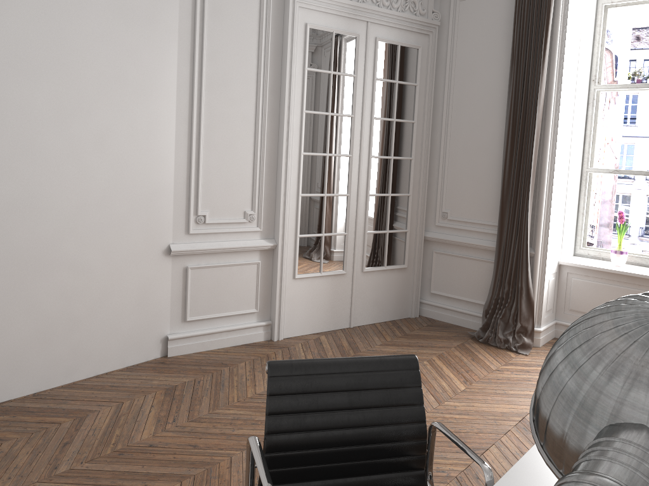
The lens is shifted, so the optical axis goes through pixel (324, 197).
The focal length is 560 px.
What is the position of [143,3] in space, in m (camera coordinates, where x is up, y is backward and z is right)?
(1.27, -3.66, -1.18)

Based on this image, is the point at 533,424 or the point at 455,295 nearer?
the point at 533,424

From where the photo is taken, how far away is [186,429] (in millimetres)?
3028

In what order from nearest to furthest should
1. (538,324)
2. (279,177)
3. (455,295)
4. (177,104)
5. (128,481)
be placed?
(128,481)
(177,104)
(279,177)
(538,324)
(455,295)

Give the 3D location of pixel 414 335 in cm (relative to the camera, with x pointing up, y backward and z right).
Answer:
(-118, -480, 77)

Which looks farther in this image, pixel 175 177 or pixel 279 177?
pixel 279 177

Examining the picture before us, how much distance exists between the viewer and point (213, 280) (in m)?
4.20

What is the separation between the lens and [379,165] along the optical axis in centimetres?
492

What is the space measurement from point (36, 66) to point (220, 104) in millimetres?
1264

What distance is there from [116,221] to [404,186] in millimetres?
2553

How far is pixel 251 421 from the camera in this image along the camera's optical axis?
10.3 feet

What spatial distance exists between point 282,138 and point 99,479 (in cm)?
259

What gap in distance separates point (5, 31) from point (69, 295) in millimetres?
1572

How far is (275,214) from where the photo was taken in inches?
175

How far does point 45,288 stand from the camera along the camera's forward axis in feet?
11.0

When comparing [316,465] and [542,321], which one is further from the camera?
[542,321]

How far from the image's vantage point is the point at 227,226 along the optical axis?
4225 mm

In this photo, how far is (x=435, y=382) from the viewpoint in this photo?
382 cm

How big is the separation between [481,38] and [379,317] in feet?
8.70

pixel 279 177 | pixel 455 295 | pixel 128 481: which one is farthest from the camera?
pixel 455 295

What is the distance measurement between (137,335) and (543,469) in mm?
3049

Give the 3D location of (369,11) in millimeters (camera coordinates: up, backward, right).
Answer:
(1553, -4656, 371)

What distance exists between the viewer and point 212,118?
13.4ft
